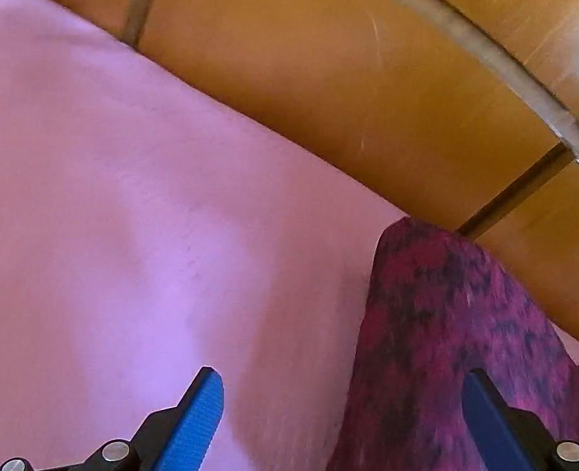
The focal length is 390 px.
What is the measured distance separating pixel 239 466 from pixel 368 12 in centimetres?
31.6

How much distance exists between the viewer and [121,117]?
25.0 centimetres

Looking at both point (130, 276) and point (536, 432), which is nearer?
point (536, 432)

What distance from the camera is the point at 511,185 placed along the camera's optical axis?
0.331 m

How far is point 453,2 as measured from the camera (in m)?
0.239

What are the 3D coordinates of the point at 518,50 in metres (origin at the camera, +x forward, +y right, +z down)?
(0.250, 0.179, -0.158)

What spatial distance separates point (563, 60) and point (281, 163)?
256mm

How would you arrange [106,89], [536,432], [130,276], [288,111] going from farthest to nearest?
[288,111]
[106,89]
[130,276]
[536,432]

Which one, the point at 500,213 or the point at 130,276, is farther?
the point at 500,213

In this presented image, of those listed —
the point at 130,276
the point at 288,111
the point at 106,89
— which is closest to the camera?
the point at 130,276

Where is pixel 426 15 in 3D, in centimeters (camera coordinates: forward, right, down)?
(25.4, 10.0, -17.6)

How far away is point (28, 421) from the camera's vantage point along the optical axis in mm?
124

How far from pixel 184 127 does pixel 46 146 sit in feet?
0.339

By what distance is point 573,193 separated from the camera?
0.312m

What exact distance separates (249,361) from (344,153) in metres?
0.236

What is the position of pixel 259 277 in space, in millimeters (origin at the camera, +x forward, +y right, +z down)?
(223, -18, 24)

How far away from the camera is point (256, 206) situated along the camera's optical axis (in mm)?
256

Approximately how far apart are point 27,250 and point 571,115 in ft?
1.355

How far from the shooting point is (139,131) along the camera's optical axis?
25.0 cm

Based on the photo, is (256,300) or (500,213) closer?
(256,300)

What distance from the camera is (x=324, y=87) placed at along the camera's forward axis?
0.323m

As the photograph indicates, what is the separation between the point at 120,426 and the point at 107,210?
11.7 cm

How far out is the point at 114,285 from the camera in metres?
0.181
